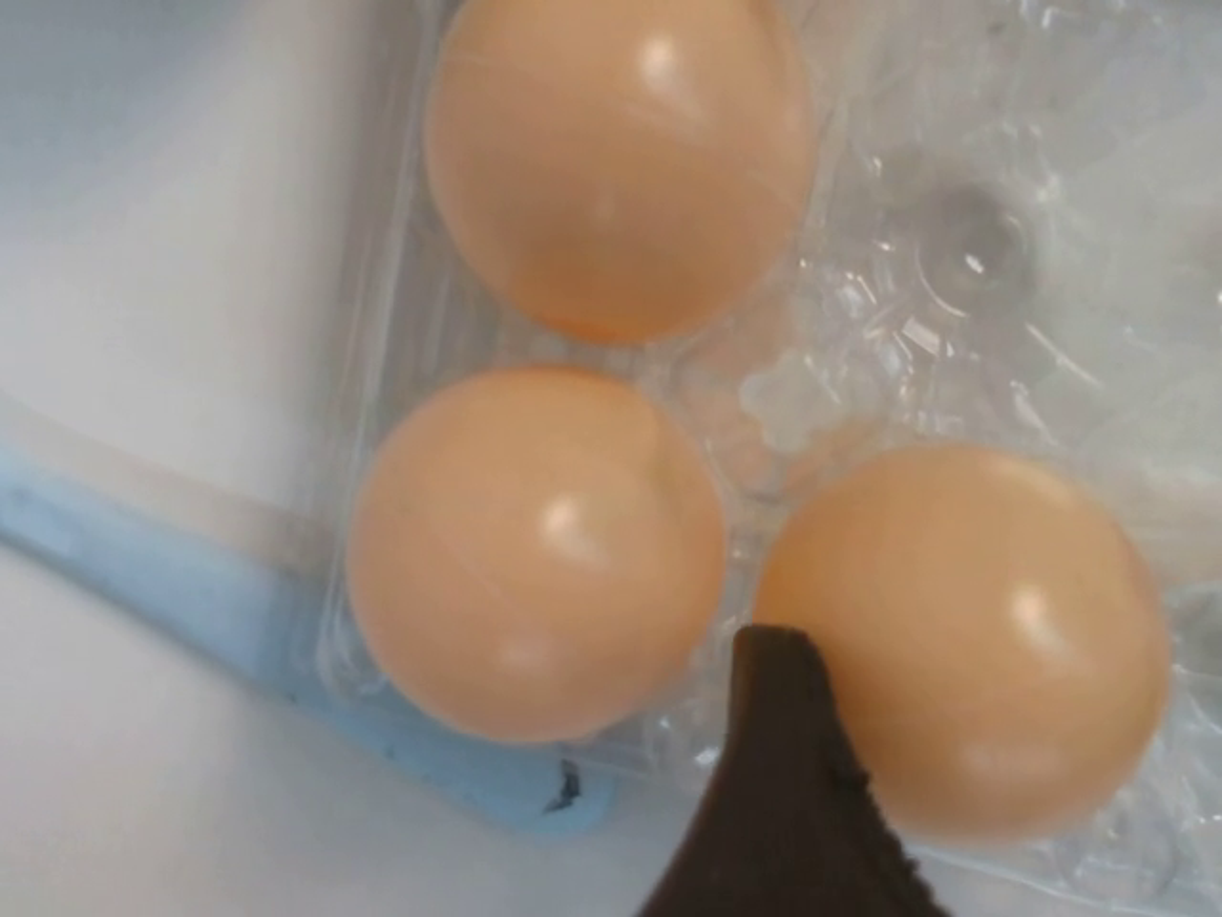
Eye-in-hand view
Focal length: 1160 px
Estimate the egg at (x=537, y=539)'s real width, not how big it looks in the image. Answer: 1.8 in.
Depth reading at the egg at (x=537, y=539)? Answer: 4.9 in.
